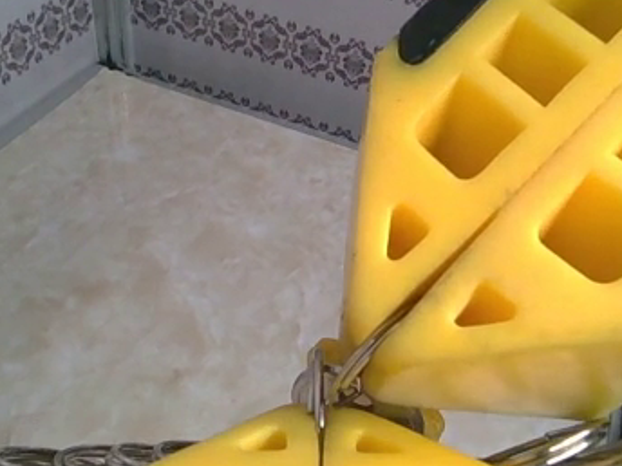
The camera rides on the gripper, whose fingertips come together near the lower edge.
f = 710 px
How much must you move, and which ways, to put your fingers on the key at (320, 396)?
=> 0.000 m left, 0.009 m up, 0.001 m back
